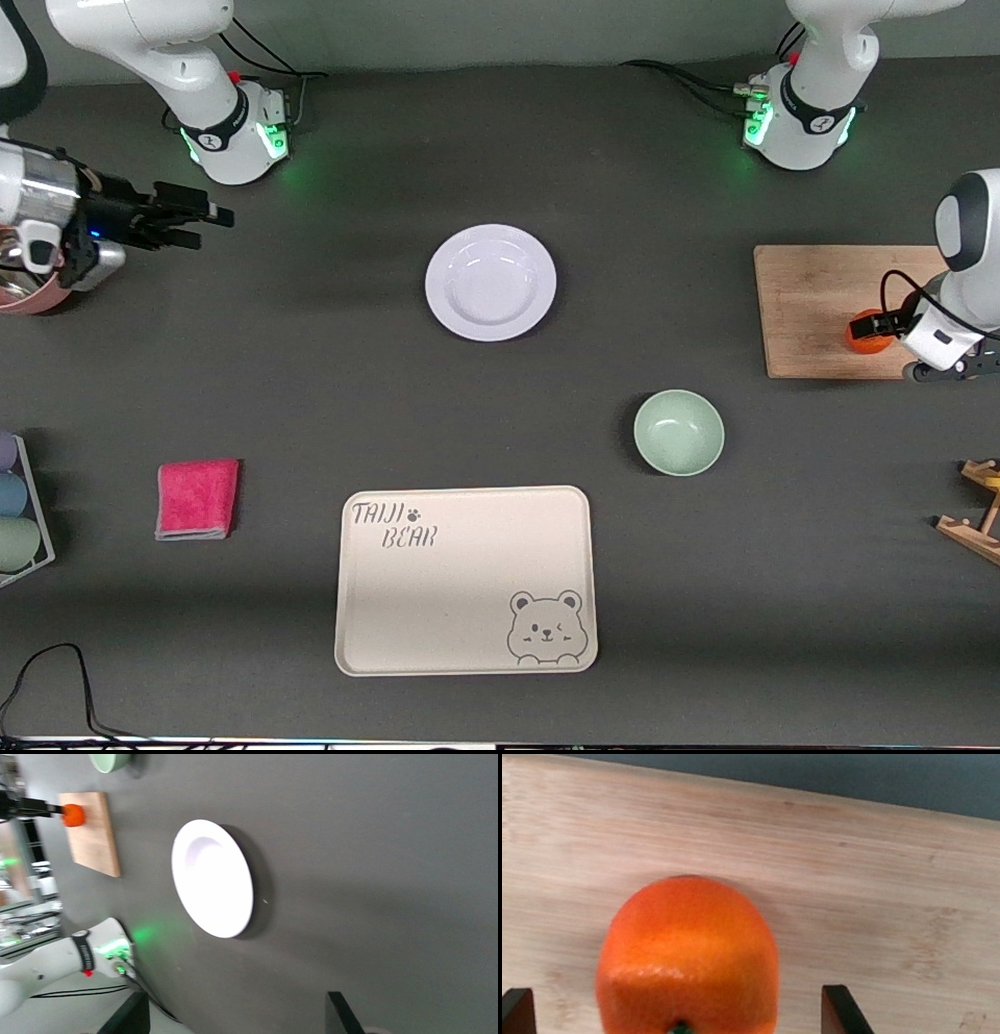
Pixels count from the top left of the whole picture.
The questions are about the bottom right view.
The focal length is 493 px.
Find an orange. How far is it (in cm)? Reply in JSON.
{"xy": [689, 980], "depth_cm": 15.4}
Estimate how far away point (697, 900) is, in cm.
17.6
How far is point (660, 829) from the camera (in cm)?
19.2
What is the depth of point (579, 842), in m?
0.196
